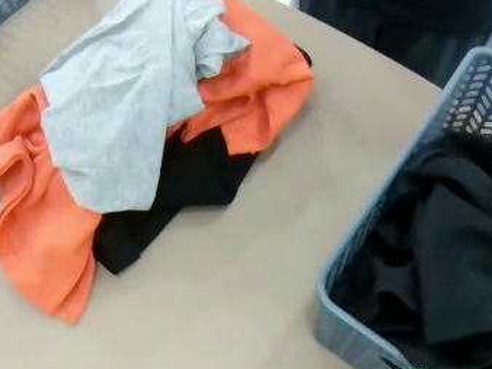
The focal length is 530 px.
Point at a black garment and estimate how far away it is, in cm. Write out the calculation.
Pixel: (201, 176)
Opposite edges: (112, 272), (225, 141)
Apparent size = √((225 − 112)² + (272 − 141)²) = 173 px
Actual size ≈ 16.2 cm
Distance from the camera = focal length × actual size / apparent size = 530 × 16.2 / 173 = 49.6 cm
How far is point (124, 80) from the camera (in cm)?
42.2
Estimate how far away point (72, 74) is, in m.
0.439
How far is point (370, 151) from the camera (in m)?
0.540
